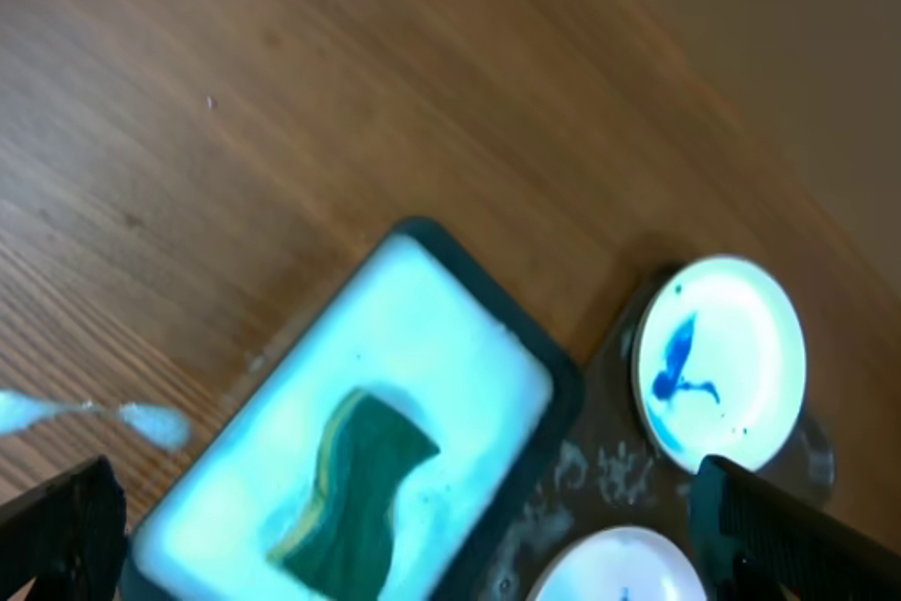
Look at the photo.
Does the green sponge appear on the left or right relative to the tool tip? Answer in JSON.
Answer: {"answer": "left"}
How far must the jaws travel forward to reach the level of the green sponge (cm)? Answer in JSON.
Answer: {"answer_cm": 17.2}
